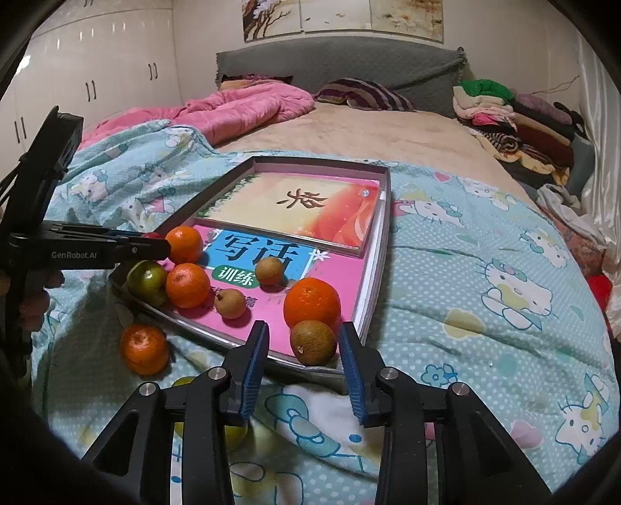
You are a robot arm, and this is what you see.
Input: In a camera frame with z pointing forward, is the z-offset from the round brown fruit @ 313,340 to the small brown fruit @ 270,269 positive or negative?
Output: positive
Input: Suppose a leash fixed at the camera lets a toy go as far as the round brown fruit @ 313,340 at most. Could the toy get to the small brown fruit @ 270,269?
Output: no
